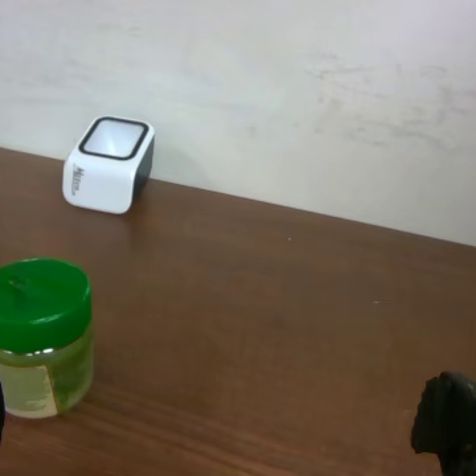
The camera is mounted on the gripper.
Right or left: which way to slide the gripper toward the green-lidded jar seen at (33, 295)? -> left
How far is it, along the gripper's heading, from the fingertips to the green-lidded jar? Use centimetres. A rough figure will do. -> 15
